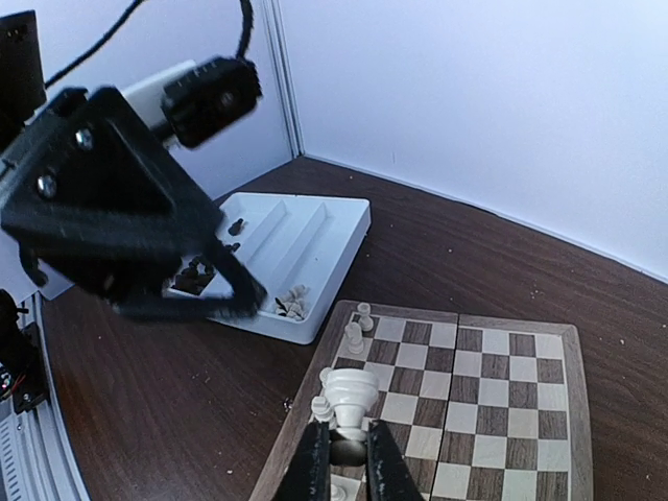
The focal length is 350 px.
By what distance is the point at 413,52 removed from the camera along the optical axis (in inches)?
21.86

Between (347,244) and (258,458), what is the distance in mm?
299

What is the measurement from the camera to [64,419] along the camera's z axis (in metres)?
0.324

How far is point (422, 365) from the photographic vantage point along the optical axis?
0.334 meters

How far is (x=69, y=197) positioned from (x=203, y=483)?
0.303 metres

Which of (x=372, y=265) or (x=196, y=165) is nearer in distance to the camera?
(x=372, y=265)

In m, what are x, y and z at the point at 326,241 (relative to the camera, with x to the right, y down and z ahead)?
(-0.021, -0.010, 0.562)

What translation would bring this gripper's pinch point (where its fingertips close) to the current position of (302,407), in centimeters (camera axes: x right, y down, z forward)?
(-3.7, 9.7, 22.1)

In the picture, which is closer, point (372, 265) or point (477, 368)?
point (477, 368)

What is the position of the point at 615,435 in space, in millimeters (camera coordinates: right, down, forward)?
(276, 188, 243)

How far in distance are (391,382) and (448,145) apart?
1.481 feet

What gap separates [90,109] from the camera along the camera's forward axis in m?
0.098

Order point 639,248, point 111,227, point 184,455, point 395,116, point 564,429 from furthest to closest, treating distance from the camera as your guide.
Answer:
point 395,116
point 639,248
point 184,455
point 564,429
point 111,227

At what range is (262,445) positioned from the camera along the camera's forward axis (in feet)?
1.005

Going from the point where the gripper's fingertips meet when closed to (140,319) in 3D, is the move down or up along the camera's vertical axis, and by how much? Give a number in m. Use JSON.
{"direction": "up", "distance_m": 0.020}

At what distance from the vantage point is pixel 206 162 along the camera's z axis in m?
0.736

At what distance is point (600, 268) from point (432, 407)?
1.158ft

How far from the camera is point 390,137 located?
27.25 inches

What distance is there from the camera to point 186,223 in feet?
0.309

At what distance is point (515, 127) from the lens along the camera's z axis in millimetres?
499

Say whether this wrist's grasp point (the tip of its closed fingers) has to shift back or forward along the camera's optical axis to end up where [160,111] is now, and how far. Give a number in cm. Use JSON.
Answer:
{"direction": "forward", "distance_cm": 6.3}

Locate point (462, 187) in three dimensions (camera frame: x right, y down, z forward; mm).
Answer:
(230, -112, 627)

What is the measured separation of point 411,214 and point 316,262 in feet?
0.638

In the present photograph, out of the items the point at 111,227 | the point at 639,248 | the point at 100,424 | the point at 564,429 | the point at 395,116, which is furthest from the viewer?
the point at 395,116

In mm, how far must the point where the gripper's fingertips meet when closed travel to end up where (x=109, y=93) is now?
141

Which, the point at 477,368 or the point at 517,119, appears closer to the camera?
the point at 477,368

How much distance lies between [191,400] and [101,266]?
0.278m
